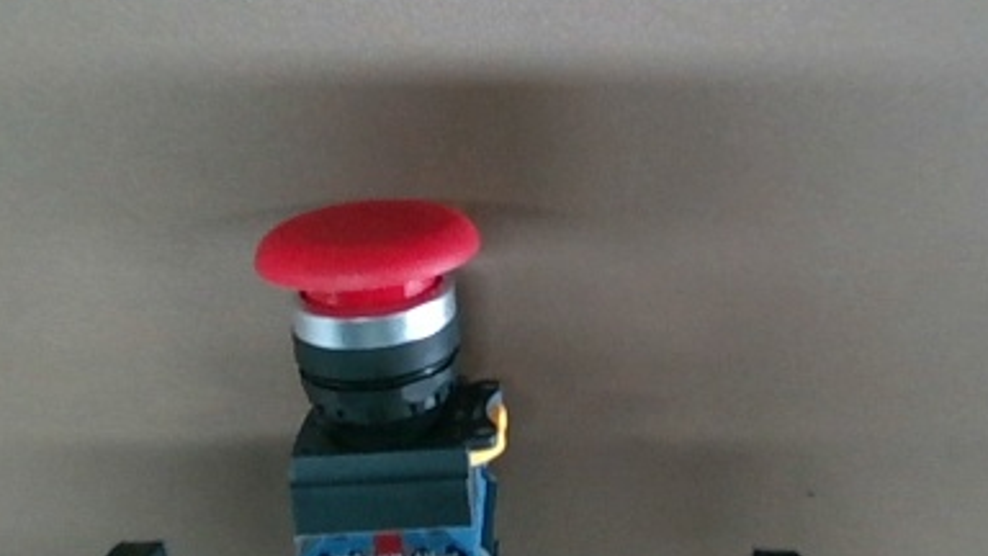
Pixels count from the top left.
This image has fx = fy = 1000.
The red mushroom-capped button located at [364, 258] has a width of 3.6 cm.
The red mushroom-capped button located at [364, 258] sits 16.6 cm from the camera.
